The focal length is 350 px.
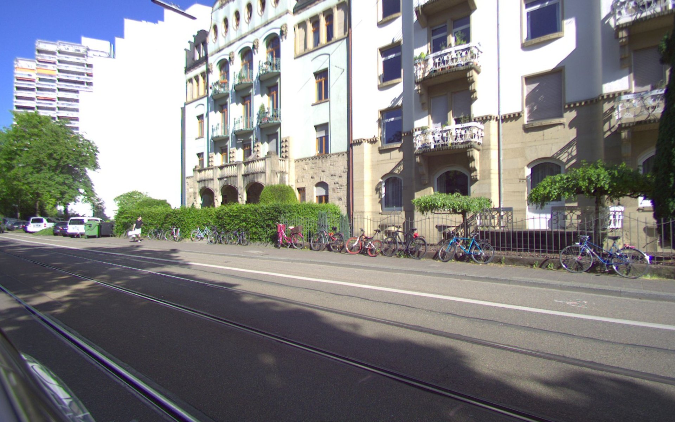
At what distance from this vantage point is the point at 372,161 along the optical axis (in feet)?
66.2

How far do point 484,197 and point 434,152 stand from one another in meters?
4.16

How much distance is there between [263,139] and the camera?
25.7 meters

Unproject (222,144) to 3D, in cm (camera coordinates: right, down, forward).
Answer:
(-920, -532, 2922)

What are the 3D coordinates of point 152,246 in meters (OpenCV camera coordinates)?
(-10.19, 2.04, 19.91)

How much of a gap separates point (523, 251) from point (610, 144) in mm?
5591

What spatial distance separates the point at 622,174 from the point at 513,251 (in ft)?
12.7

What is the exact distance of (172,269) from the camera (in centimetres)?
1061

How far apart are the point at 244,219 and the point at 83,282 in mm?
9667

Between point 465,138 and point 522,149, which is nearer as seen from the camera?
point 522,149

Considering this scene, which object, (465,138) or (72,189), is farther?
(72,189)

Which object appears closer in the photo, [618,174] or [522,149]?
[618,174]

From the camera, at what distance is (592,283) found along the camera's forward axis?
7.53m

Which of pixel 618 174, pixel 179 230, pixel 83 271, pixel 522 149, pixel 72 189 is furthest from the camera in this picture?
pixel 72 189

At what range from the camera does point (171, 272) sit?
10140 millimetres

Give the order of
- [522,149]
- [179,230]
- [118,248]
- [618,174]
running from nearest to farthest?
[618,174] < [522,149] < [118,248] < [179,230]

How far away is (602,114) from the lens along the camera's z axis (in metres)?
13.2

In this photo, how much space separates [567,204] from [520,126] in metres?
3.75

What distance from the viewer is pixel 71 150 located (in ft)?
129

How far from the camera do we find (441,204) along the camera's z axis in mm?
12792

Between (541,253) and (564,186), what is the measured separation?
205 cm

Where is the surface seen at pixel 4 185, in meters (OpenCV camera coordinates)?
(-44.98, -3.20, 48.19)

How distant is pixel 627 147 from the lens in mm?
12328
